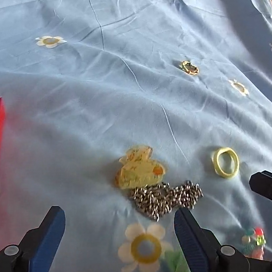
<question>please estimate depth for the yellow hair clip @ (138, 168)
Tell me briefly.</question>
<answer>Close to 16.6 centimeters.</answer>
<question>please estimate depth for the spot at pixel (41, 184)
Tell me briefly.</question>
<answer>That's 15.6 centimeters.</answer>
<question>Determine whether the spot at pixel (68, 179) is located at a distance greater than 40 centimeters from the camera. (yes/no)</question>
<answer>No</answer>
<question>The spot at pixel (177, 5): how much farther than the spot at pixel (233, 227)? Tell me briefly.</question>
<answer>22.4 centimeters.</answer>
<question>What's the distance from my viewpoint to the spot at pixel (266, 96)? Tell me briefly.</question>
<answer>41.9 centimeters from the camera.</answer>
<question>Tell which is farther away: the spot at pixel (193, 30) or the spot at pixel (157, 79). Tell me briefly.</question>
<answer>My answer is the spot at pixel (193, 30).</answer>
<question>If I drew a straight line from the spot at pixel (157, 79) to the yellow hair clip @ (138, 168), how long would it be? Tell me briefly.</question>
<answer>Approximately 14.4 centimeters.</answer>
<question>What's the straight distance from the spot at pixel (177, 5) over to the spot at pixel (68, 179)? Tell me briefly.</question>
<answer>That's roughly 43.9 centimeters.</answer>
